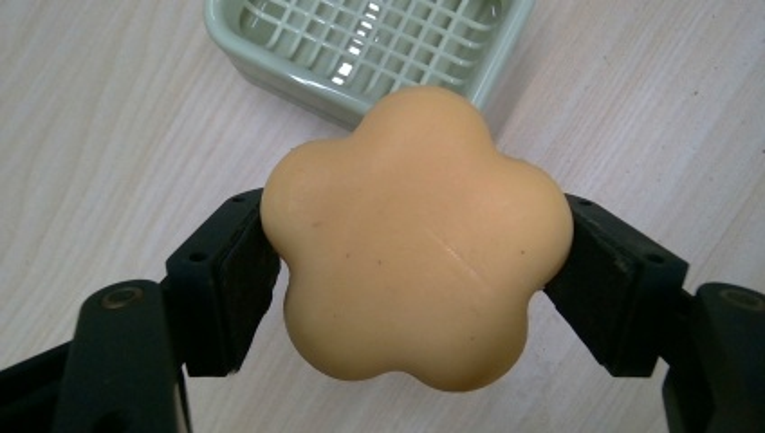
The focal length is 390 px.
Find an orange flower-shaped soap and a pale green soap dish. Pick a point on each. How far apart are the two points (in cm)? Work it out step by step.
Orange flower-shaped soap: at (417, 230), depth ≈ 7.5 cm
Pale green soap dish: at (331, 51), depth ≈ 18.5 cm
Gap across the image ≈ 8.6 cm
Depth gap = 18.5 − 7.5 = 11.0 cm
Total distance = √(gap across the image² + depth gap²) = √(8.6² + 11.0²) = 14.0 cm
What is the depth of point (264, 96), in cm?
19.0
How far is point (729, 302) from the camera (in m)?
0.065
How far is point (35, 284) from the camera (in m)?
0.193
